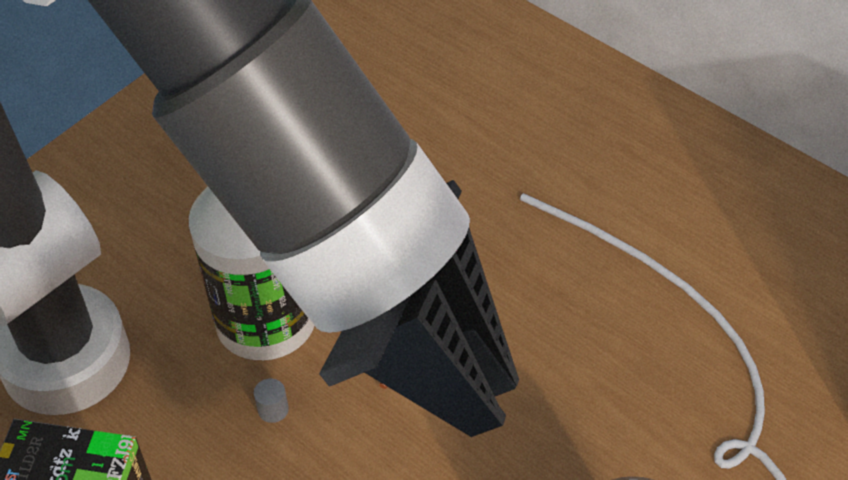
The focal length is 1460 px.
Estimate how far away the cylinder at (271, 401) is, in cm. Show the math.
True size ≈ 2.6 cm
Opposite edges: (266, 379), (276, 421)
Size in the image = √((276 - 266)² + (421 - 379)²) = 43 px
Distance from the camera = focal length × true size / size in the image = 1460 × 2.6 / 43 = 88.3 cm
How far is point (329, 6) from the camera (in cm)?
112.9
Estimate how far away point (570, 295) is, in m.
0.947
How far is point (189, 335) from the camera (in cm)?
93.9
